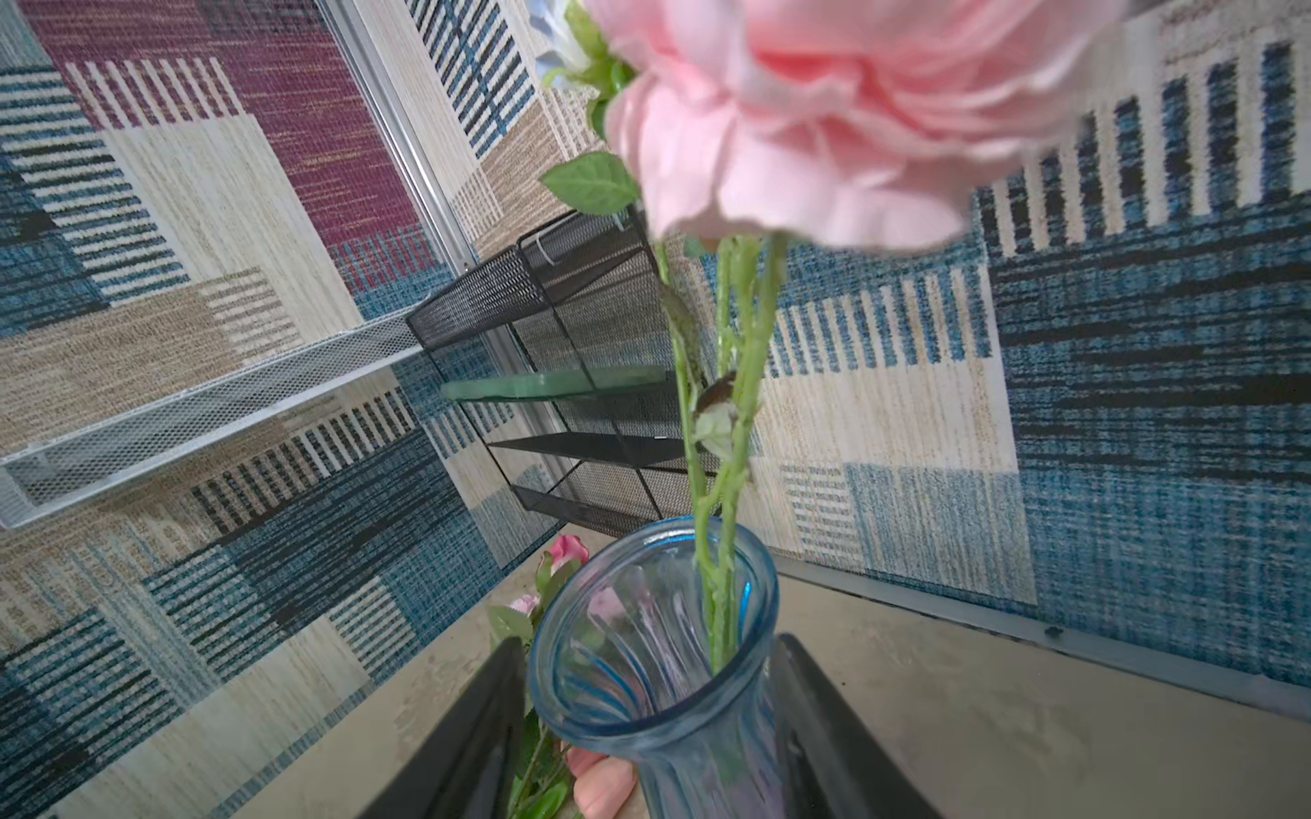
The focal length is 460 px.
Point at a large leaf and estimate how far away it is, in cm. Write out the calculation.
Pixel: (589, 183)
Endpoints: (573, 159), (609, 213)
Apparent size = √((609 − 573)² + (213 − 159)²) = 65 px
Actual size ≈ 3.2 cm
Depth = focal length × actual size ÷ apparent size = 460 × 3.2 ÷ 65 = 22.6 cm
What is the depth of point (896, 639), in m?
0.37
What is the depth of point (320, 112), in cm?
61.3
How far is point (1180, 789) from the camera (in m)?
0.24
